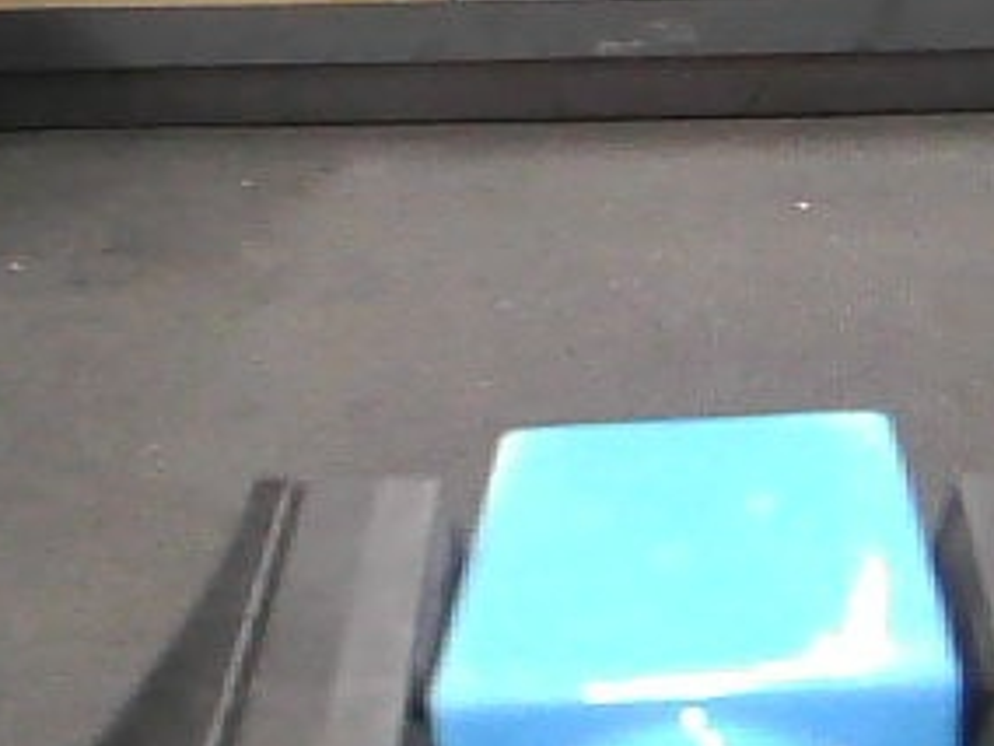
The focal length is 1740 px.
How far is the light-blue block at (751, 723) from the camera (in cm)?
8.9
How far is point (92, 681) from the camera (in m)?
0.58
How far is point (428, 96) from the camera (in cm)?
98.4
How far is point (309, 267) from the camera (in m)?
0.84
